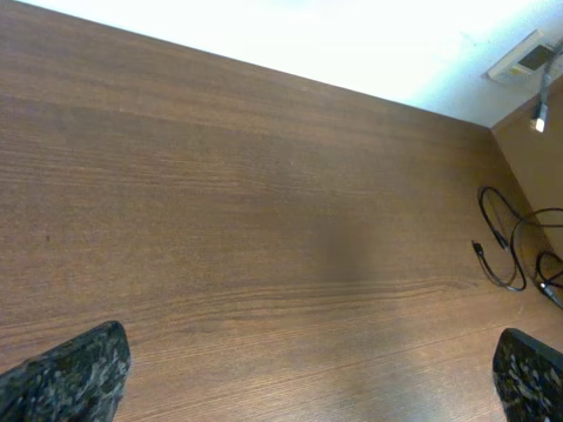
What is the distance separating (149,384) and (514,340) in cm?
35.0

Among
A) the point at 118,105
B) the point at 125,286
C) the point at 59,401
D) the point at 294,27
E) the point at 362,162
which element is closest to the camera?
the point at 59,401

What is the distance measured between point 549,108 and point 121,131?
0.974 meters

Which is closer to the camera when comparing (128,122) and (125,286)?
(125,286)

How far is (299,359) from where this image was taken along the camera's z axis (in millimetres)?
436

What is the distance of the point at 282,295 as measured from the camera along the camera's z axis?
18.30 inches

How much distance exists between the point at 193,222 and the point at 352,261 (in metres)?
0.228

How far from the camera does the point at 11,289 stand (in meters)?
0.347

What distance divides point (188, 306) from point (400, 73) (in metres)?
0.598

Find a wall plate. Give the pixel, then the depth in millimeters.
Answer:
[527,57], 751 millimeters

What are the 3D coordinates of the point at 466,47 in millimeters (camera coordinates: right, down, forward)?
(360, -319, 709)

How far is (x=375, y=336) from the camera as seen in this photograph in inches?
19.62

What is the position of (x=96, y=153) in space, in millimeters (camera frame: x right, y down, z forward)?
(-202, -64, 442)

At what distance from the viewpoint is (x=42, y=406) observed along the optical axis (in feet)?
0.232

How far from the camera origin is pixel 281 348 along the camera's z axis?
1.419ft

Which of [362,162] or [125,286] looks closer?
[125,286]

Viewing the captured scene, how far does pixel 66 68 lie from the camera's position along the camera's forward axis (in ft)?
1.559

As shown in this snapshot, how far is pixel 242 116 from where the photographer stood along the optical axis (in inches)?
22.65
